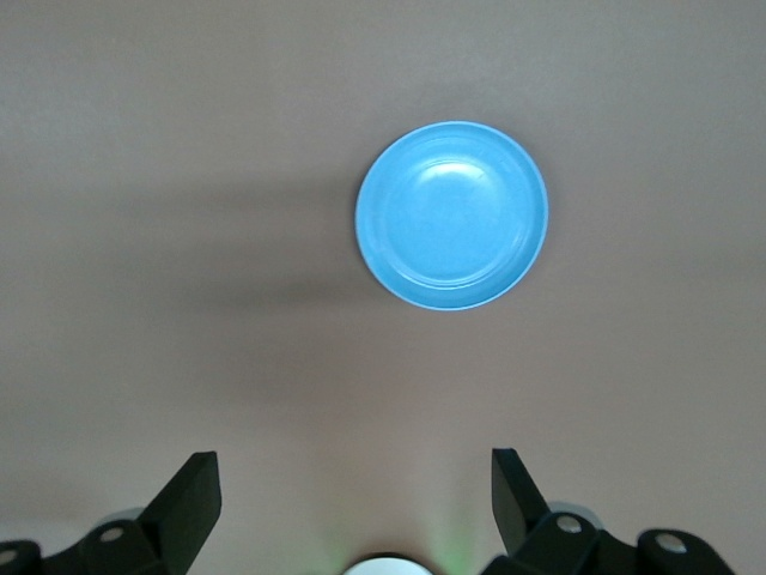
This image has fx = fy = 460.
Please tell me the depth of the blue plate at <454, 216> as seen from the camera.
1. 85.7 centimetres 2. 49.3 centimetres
2
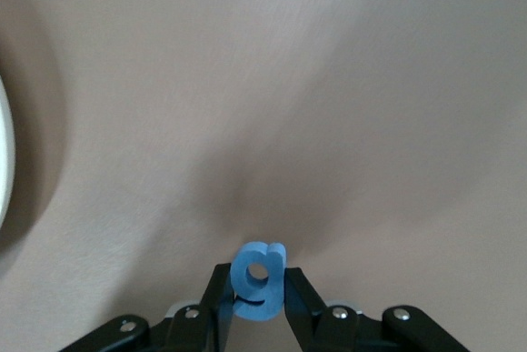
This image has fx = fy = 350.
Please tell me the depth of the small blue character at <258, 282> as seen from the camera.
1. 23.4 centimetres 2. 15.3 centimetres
2
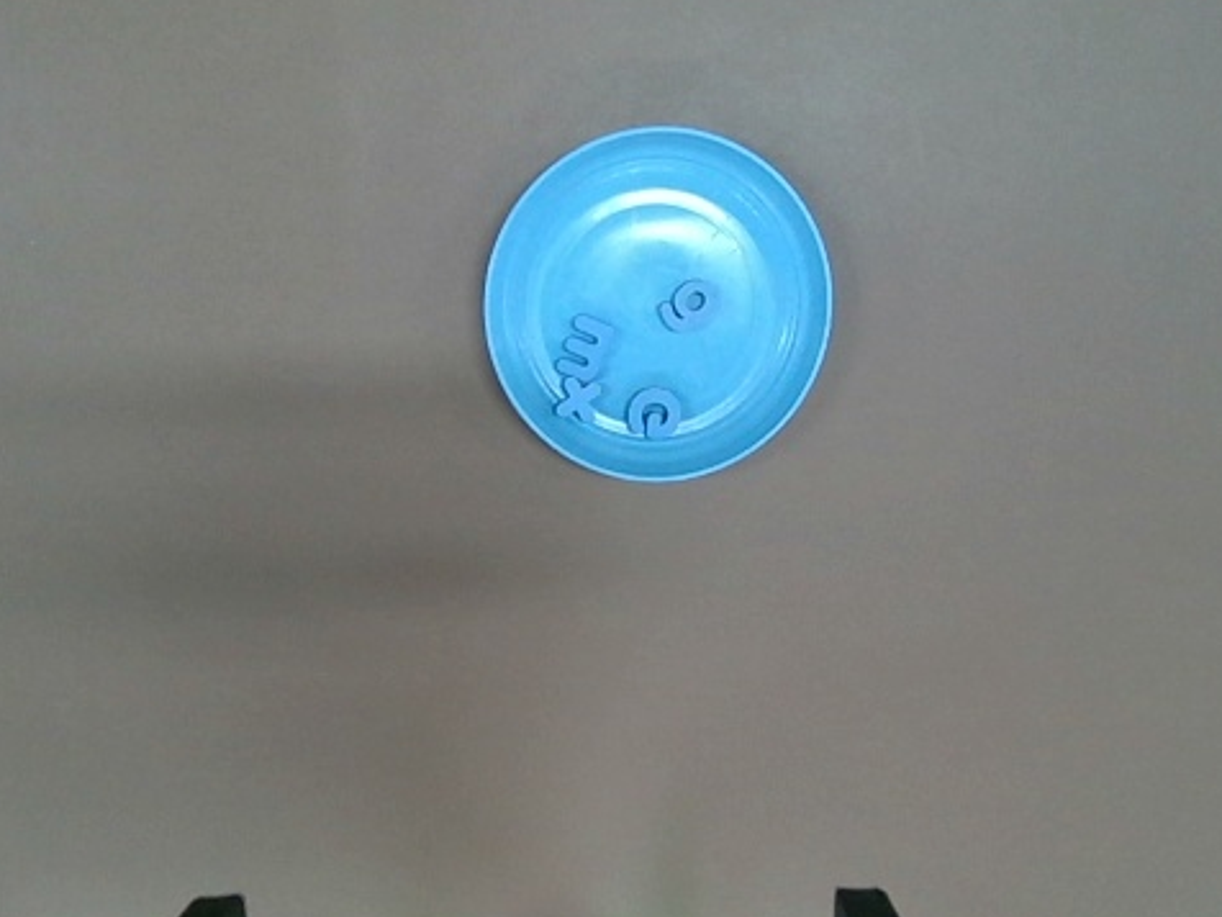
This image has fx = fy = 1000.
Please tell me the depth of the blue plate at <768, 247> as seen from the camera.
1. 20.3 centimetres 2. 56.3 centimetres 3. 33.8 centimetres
2
